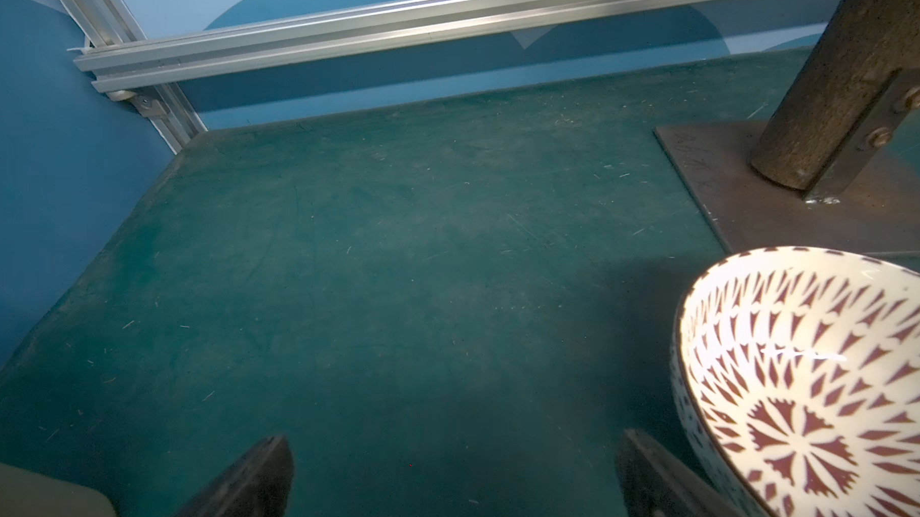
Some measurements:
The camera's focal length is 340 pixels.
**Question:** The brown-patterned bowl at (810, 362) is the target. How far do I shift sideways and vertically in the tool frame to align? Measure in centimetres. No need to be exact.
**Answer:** The gripper should go 16 centimetres right and 3 centimetres down.

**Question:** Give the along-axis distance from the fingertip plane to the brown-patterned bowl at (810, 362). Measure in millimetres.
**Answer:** It's 53 millimetres.

